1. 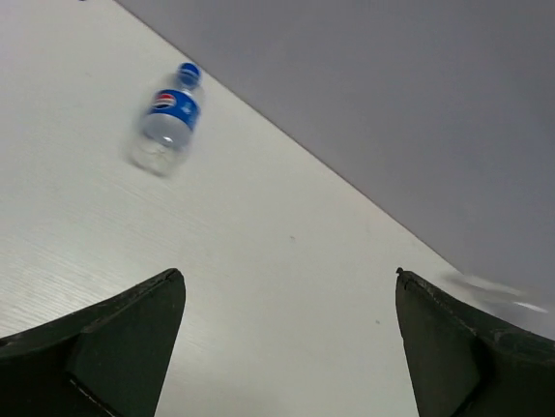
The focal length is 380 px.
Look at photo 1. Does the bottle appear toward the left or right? left
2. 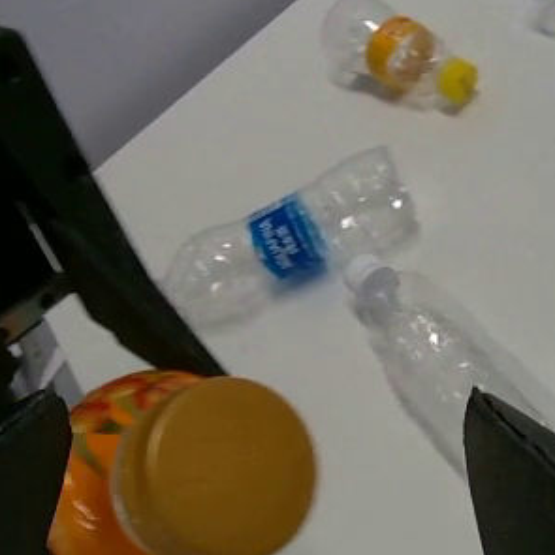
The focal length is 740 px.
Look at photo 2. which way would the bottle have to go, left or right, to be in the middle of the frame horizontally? left
